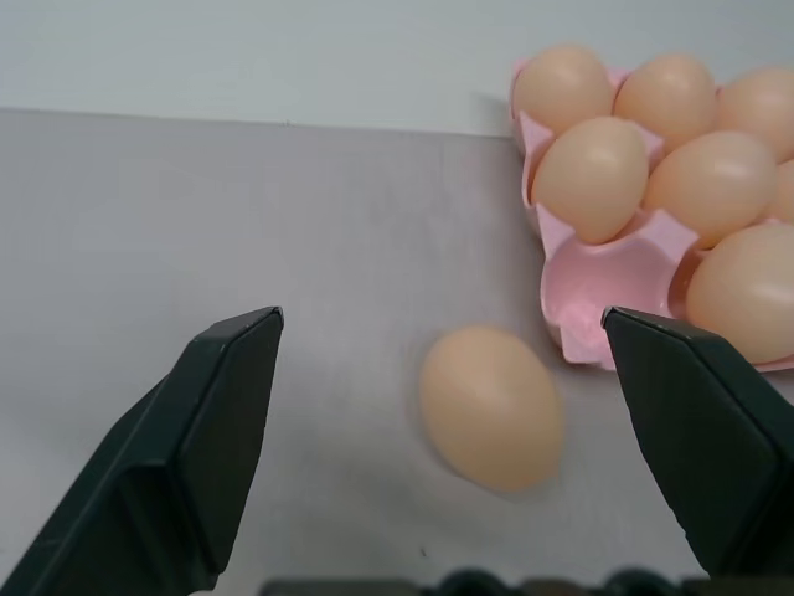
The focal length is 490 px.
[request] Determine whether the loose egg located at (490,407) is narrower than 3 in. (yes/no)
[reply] Yes
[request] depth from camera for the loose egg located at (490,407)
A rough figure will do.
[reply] About 0.14 m.
